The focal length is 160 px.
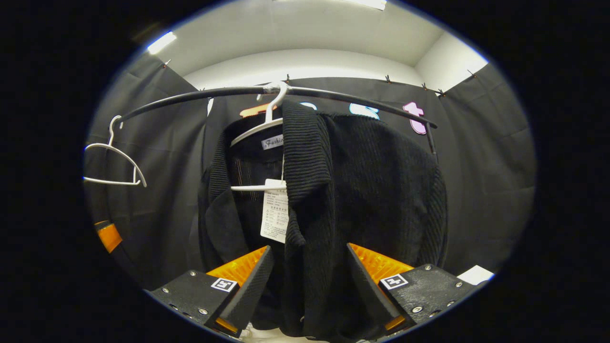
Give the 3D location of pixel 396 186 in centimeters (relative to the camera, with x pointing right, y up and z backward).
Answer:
(8.2, -1.2, -12.1)

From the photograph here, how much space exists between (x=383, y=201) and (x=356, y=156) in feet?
0.19

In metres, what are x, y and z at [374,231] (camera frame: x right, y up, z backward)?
(0.067, -0.062, -0.129)

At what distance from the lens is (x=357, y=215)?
14.1 centimetres

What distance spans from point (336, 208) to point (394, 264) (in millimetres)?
86

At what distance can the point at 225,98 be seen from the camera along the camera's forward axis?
1.04 meters

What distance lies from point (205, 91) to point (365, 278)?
345 millimetres

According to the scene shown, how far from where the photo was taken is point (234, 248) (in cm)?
18.3

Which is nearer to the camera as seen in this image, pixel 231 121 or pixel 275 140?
pixel 275 140

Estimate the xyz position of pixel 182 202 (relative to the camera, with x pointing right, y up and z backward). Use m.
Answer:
(-0.832, -0.207, -0.758)

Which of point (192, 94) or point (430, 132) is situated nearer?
point (192, 94)

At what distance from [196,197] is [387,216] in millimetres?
1145

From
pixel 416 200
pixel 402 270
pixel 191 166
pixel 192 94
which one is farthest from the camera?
pixel 191 166

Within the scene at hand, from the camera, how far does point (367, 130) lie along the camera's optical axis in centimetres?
14.6

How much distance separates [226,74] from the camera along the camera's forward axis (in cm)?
119.3

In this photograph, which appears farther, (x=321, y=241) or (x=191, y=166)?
(x=191, y=166)

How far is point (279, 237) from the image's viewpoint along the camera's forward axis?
7.64 inches

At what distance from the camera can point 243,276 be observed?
0.08 m

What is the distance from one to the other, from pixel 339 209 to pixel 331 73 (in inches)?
52.96

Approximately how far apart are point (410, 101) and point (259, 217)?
4.072 feet

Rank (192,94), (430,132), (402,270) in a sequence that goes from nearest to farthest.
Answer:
(402,270), (192,94), (430,132)

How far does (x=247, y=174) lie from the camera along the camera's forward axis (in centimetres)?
22.4

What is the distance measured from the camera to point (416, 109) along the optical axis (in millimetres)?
778
